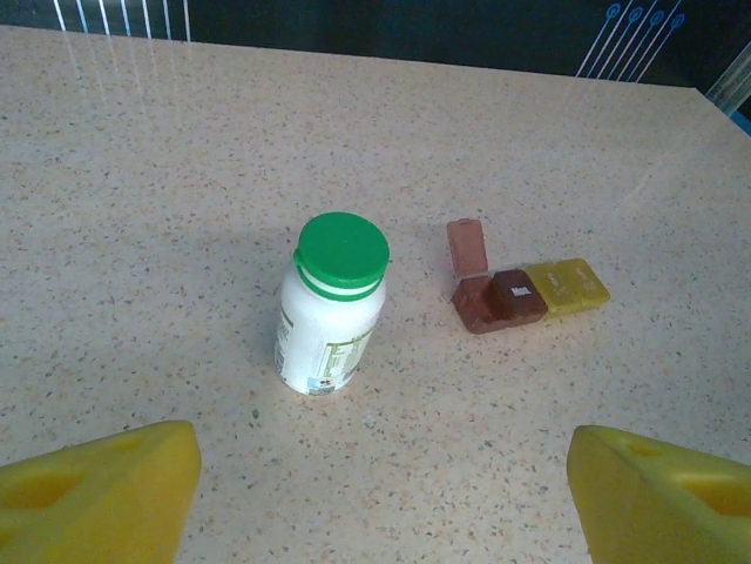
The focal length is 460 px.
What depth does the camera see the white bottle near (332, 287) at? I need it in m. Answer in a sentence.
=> The white bottle near (332, 287) is at a depth of 0.19 m.
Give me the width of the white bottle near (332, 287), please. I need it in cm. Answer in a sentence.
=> A gripper closing on the white bottle near (332, 287) needs an opening of about 5 cm.
